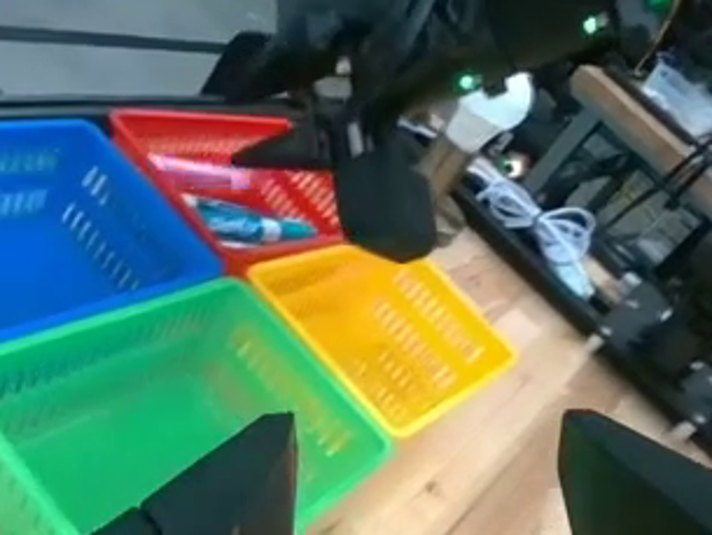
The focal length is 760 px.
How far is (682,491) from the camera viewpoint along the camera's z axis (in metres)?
0.076

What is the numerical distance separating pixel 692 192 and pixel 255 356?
174.5 cm

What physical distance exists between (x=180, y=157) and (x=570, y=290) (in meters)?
0.398

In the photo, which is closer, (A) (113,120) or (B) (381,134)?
(B) (381,134)

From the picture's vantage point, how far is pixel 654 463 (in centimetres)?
8.4

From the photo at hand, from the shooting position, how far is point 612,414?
0.609 meters

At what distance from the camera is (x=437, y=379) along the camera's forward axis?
0.482 meters

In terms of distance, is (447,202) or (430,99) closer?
(430,99)

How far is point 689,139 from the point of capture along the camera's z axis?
1.942 m

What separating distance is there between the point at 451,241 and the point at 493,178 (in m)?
0.134

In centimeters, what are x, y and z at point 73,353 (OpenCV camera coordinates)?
(-10.9, 3.4, 29.2)

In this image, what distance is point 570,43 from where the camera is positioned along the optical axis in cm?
32.3

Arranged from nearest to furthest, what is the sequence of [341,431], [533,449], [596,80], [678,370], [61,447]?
[61,447] < [341,431] < [533,449] < [678,370] < [596,80]

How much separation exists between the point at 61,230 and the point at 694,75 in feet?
7.397

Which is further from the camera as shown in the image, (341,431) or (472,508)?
(472,508)

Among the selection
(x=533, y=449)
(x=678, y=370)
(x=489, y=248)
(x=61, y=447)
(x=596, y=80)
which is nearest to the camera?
(x=61, y=447)

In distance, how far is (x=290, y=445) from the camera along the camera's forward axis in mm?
94

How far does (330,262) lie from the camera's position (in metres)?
0.437

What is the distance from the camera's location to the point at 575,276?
0.720 meters

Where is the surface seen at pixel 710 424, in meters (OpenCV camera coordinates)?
(0.311, 0.137, 0.647)

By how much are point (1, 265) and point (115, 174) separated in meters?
0.070

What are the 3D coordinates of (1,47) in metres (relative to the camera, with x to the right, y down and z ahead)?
(-0.982, -0.605, 2.141)

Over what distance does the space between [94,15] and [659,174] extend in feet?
6.189
